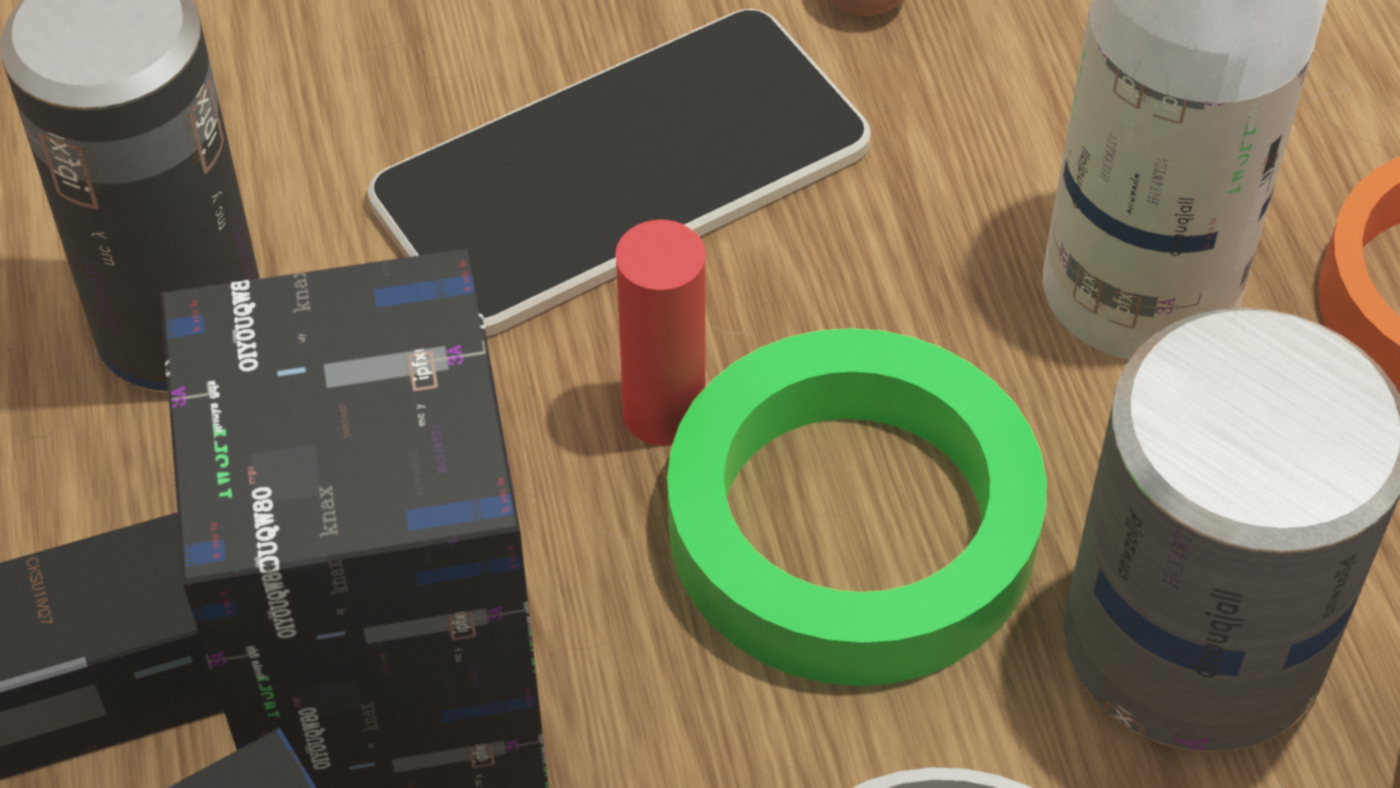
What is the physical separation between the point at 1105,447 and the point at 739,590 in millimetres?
115

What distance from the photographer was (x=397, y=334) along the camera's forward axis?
0.502 m

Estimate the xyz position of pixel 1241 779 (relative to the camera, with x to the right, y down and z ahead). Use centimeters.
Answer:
(14.8, 10.5, 67.0)

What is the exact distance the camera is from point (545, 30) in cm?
83.8

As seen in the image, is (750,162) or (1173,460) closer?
(1173,460)

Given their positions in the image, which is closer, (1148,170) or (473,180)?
(1148,170)

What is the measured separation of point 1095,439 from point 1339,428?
13.8cm

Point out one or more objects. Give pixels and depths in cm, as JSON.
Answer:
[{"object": "can", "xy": [129, 162], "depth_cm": 65.9}]

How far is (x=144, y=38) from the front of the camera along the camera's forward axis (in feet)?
2.132

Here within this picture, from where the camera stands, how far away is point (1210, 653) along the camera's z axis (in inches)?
24.77

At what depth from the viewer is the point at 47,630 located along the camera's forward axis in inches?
25.47

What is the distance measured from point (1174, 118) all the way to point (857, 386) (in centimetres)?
12.5

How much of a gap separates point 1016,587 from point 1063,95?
0.672 ft

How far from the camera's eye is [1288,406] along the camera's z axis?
1.995 feet

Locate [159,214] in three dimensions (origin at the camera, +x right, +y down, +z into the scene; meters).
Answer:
(-0.149, -0.050, 0.679)

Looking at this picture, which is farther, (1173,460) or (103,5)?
(103,5)

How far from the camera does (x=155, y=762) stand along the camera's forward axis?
0.673 meters

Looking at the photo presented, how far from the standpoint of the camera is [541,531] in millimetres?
718
